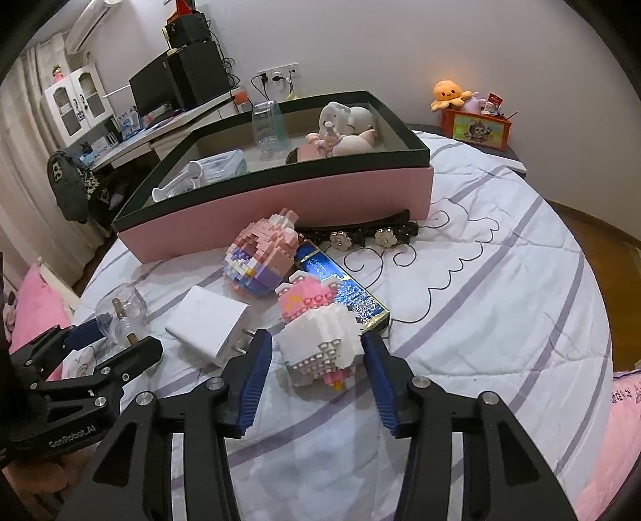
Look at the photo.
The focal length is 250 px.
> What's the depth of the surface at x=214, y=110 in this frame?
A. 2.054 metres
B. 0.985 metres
B. 0.985 metres
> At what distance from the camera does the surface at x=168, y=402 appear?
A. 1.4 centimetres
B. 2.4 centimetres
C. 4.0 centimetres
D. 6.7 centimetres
D. 6.7 centimetres
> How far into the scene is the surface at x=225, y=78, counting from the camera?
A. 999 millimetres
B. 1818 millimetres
A. 999 millimetres
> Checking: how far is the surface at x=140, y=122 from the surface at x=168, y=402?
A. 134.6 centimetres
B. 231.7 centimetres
B. 231.7 centimetres
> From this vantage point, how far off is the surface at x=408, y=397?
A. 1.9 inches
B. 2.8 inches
B. 2.8 inches
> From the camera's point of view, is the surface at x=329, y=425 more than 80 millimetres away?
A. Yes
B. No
A. Yes
